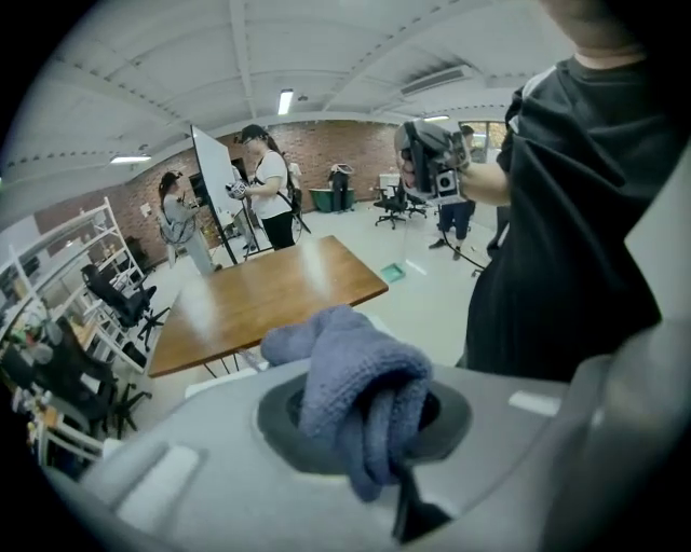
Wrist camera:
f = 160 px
The whiteboard at <217, 178> to the red brick wall at <324, 147>, how far? I need it in m.
Answer:
About 3.34 m
Tell me which of the red brick wall at <324, 147> and the whiteboard at <217, 178> sits nearer to the lens.
Answer:
The whiteboard
Along the camera's depth axis, how much farther is the surface at <321, 150> than the surface at <415, 154>? I need it in m.
Answer:
About 3.25 m
How far apart are the surface at <321, 150> and the surface at <429, 247> in real space, point to point? I need it in m.
Answer:
About 3.53 m
Please tell me the depth of the surface at <322, 196> as seen from the camera. I need it in m.
Answer:
About 3.54 m
Camera-to-surface at <429, 247> range? I need it in m.
Answer:
About 2.14 m
How distant is the surface at <415, 154> from the surface at <219, 258>? I need it in m.
Answer:
About 3.46 m
Is the gap between the camera and the surface at <217, 254> smaller than 4.3 m?
Answer:
Yes
